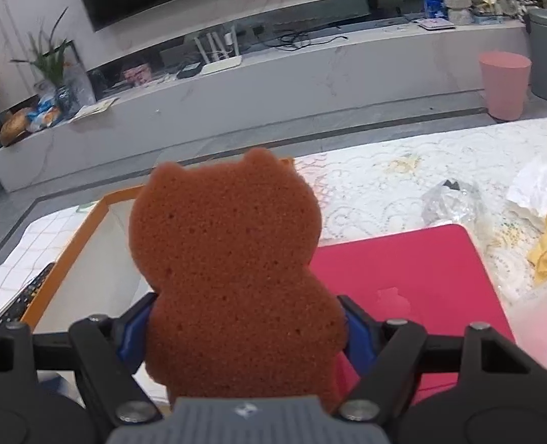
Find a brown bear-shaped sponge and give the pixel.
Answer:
(227, 255)

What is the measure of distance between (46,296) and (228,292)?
0.824 ft

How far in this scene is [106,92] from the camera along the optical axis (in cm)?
188.7

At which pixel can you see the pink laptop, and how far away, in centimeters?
[406, 275], 20.2 centimeters

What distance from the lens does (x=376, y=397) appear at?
0.212 feet

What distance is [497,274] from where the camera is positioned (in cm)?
31.1

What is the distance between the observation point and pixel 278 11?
5.344ft

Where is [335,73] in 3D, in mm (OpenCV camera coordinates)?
(274, -637, 1542)

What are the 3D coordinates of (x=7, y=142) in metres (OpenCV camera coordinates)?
(-1.546, -0.459, 1.787)

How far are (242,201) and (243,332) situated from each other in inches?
1.58

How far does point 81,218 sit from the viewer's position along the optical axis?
1.982ft

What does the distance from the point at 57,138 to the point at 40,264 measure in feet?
5.209

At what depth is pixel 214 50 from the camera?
1686 millimetres

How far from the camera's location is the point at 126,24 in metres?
1.641

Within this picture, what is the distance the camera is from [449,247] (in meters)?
0.208

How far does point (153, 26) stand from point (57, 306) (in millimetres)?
1774

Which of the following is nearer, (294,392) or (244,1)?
(294,392)

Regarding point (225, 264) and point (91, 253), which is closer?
point (225, 264)

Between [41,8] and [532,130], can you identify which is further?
[41,8]
